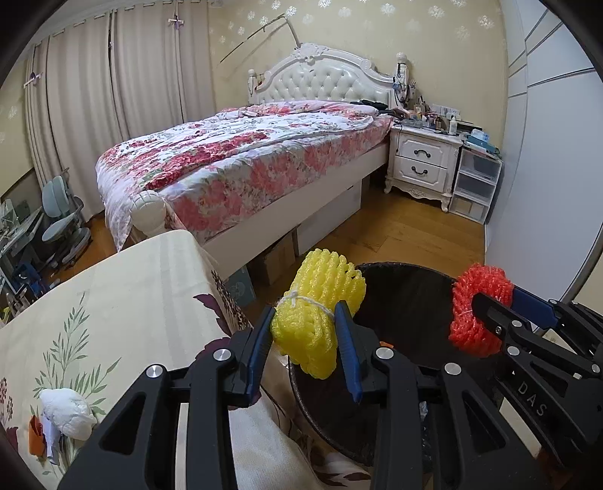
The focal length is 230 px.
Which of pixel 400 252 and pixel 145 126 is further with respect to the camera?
pixel 145 126

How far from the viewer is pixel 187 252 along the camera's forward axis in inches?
10.29

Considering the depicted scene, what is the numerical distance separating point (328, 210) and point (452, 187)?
3.254ft

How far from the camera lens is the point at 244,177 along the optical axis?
0.662 meters

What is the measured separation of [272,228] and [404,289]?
63.4 centimetres

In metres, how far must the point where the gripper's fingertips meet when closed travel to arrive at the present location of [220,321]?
0.096

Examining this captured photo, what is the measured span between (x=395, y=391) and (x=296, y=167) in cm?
86.0

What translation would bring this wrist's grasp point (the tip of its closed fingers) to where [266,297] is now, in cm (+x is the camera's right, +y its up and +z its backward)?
(-16.3, -16.2, -87.4)

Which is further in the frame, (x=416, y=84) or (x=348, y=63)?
(x=348, y=63)

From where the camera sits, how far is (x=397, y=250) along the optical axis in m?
1.194

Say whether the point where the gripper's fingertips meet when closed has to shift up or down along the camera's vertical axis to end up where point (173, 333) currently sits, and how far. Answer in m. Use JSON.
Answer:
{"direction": "down", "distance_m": 0.036}

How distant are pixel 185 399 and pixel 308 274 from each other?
9.0 cm

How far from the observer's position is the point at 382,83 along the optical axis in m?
1.499

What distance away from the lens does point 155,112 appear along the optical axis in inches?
76.39

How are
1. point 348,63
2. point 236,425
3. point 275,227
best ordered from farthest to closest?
point 348,63, point 275,227, point 236,425

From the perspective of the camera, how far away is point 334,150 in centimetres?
99.1

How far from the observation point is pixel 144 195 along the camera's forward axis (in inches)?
16.34

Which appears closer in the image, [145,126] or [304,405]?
[304,405]

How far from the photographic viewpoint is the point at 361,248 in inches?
48.49

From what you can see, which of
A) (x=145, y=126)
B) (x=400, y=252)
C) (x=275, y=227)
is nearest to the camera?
(x=275, y=227)

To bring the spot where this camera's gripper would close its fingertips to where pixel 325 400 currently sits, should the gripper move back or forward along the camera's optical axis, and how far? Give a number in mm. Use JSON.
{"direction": "forward", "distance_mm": 84}

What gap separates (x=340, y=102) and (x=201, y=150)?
1.295 m

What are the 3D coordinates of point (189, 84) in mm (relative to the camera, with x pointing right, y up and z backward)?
(-1454, 2147, -2091)

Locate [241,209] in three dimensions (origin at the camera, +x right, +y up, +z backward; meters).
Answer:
(-0.196, 0.140, -0.705)

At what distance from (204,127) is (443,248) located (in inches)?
78.89

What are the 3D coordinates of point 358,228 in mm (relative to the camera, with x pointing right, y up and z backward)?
(338, 149, -1371)

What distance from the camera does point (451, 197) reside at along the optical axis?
1406mm
